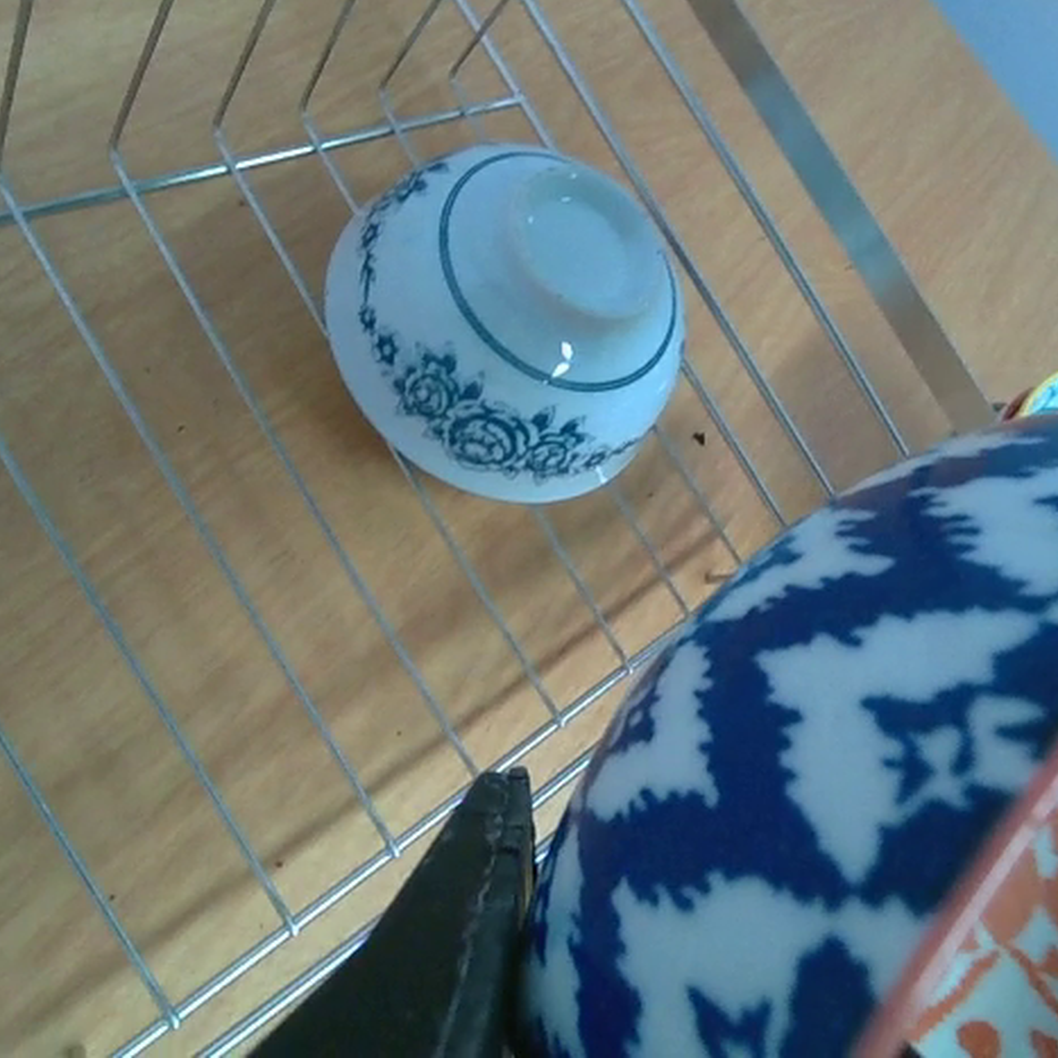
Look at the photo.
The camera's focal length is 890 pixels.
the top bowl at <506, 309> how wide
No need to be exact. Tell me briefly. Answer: roughly 4 inches
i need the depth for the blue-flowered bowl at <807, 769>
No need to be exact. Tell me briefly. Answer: About 2 inches from the camera.
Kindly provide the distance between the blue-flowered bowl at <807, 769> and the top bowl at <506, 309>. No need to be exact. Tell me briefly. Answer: approx 8 inches
